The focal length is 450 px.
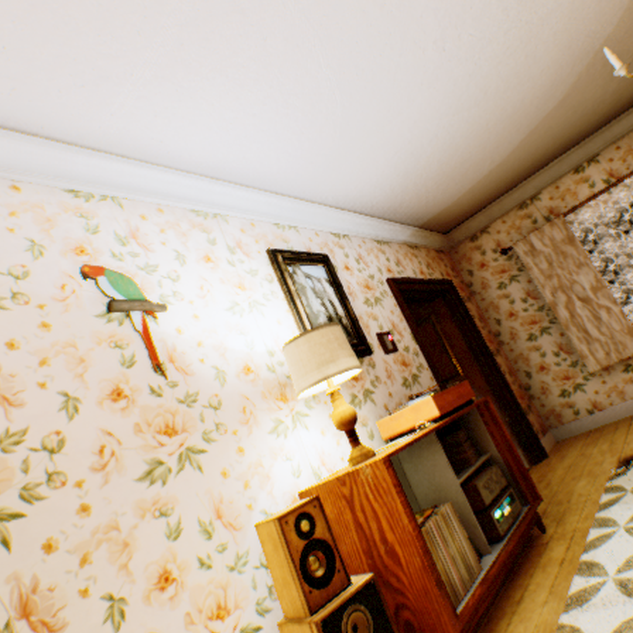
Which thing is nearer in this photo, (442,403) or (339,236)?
(442,403)

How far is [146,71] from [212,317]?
1419mm

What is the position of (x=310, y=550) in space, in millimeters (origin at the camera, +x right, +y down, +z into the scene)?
(-15, 1008, 2094)

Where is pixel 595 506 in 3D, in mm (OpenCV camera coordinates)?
(2007, 1343, 3230)

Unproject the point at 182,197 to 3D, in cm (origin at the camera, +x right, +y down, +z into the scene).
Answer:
(-91, -84, 314)

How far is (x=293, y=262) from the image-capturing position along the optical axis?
145 inches

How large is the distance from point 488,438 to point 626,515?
930mm

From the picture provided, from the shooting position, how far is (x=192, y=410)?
2.50 meters

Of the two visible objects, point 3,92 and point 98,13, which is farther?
point 3,92

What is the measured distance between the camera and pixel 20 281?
7.21 feet

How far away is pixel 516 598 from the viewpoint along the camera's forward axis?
2.57 meters

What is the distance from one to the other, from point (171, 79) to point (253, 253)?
53.0 inches

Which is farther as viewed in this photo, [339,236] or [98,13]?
[339,236]

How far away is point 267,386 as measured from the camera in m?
2.94

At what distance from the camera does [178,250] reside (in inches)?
116

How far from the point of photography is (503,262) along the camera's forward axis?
6160mm

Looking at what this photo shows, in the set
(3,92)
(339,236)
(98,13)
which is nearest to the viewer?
(98,13)

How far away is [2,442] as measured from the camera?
188 centimetres

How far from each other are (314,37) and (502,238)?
4557 mm

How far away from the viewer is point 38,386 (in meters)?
2.06

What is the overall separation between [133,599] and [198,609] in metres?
0.29

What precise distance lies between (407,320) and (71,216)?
3143mm

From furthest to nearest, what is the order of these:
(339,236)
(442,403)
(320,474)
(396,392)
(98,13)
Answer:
(339,236), (396,392), (442,403), (320,474), (98,13)
